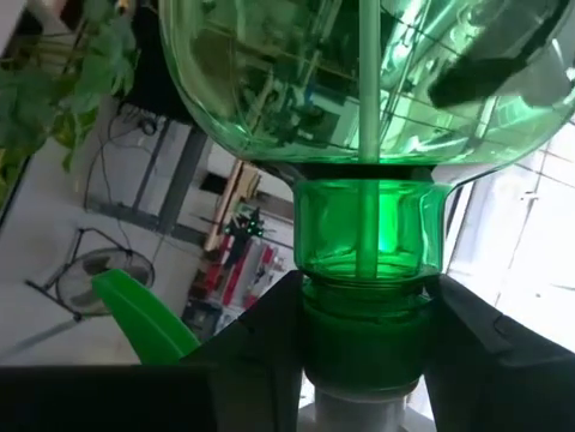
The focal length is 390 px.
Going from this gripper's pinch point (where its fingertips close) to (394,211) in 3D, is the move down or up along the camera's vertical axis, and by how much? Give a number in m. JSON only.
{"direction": "up", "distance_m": 0.020}

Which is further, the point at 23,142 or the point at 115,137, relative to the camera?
the point at 115,137

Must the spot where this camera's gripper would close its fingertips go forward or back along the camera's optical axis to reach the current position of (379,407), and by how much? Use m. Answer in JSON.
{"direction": "back", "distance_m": 0.027}

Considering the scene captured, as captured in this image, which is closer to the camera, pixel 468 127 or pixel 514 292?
pixel 468 127

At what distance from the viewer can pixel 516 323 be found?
2.67 inches

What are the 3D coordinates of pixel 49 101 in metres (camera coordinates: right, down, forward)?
(-0.162, -0.079, 0.279)

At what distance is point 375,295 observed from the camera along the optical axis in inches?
3.03

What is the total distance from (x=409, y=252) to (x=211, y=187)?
2814 mm

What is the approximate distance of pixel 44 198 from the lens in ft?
6.989

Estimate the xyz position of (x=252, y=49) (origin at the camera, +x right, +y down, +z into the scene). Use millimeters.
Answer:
(-6, -31, 73)

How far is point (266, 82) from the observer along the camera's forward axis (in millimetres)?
75

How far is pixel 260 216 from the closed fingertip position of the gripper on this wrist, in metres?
2.830

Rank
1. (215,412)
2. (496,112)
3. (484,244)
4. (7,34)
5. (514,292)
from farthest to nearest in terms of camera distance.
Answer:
(484,244), (514,292), (7,34), (496,112), (215,412)

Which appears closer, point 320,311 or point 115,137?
point 320,311

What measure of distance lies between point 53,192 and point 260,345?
2465mm

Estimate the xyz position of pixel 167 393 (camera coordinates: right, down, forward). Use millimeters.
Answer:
(-11, 16, 36)

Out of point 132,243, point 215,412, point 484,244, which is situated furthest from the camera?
point 132,243

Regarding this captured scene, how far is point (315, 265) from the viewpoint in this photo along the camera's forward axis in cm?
8.1

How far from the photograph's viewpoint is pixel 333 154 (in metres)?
0.076

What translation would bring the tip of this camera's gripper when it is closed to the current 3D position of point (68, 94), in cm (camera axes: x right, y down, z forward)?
(-17.1, -10.4, 17.4)

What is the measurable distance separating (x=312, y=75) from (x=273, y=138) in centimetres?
1.5

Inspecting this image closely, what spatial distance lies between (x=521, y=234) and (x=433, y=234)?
9.330ft

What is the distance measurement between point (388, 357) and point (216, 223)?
94.27 inches

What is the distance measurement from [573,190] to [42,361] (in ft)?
11.930

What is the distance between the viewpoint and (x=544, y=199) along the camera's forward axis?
7.870 feet

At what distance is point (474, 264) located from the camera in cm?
277.0

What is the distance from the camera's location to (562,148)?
2.397 meters
